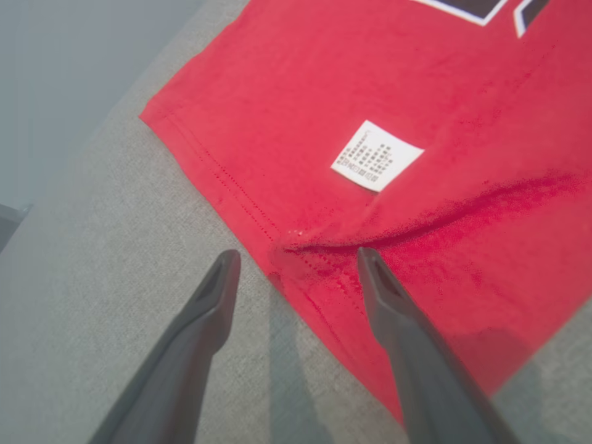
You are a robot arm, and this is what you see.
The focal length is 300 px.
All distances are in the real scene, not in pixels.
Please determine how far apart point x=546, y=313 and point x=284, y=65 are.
16.5 centimeters
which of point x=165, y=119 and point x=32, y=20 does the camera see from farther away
point x=32, y=20
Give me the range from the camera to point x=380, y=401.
10.6 centimeters
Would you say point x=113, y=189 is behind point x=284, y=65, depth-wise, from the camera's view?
yes
